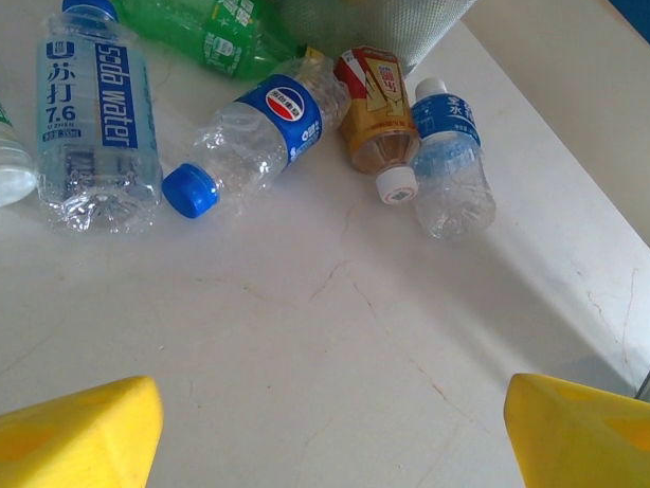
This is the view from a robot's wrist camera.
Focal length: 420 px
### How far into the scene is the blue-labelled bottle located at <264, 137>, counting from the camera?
about 26 cm

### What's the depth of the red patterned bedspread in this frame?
not in view

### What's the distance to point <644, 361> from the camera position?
about 41 cm

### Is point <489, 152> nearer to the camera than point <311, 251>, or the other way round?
point <311, 251>

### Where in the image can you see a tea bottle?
<380, 115>

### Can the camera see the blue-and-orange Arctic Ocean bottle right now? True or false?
false

